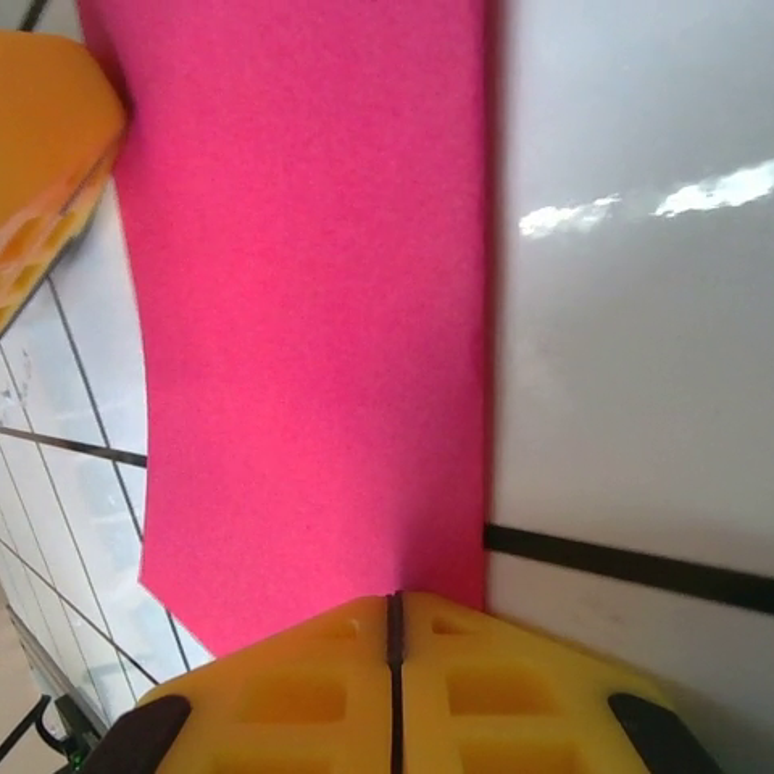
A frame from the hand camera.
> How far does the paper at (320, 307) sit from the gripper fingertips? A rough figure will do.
~5 centimeters
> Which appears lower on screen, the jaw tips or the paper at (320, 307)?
the jaw tips
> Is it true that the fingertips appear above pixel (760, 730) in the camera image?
yes
